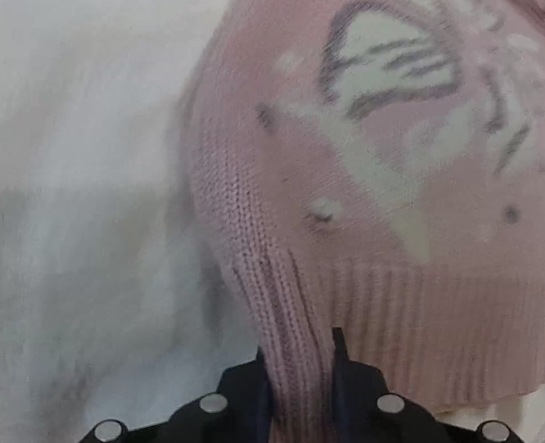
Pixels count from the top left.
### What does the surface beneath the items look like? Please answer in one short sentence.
The surface is plain and whitish-grey.

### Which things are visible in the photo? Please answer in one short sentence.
A pink knitted garment with a pale and grey pattern, a pale surface, and the black gripper fingers are visible.

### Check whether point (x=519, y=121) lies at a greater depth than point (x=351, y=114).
Yep.

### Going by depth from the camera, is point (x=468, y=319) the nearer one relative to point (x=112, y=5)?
Nope.

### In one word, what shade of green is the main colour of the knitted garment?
Pink

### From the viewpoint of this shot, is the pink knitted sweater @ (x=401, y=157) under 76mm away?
Nope.

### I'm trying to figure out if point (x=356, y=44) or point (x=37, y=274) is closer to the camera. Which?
point (x=37, y=274)

